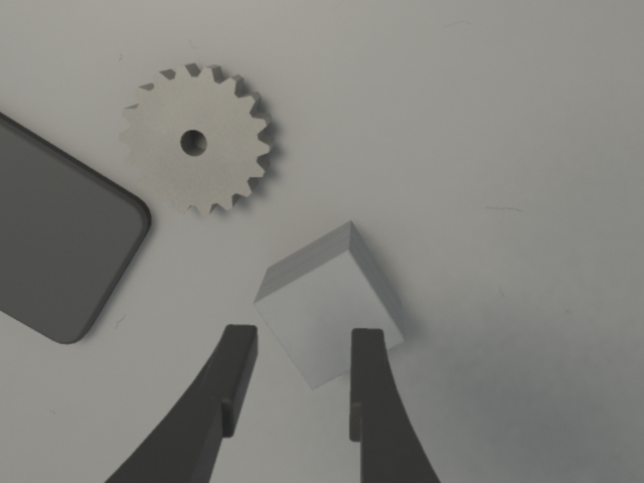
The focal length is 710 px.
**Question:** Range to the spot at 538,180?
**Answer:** About 256 mm.

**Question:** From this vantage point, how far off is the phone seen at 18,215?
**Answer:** That's 264 mm.

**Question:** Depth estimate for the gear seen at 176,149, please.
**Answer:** I'd estimate 245 mm.

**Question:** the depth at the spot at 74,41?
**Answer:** It's roughly 252 mm from the lens.

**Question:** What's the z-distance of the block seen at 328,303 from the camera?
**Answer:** Roughly 235 mm from the viewpoint.

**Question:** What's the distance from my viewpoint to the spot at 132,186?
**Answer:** It's about 267 mm away.

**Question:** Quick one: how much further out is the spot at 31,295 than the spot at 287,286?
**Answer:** Depth difference is 39 mm.

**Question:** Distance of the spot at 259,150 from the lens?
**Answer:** The depth is 244 mm.

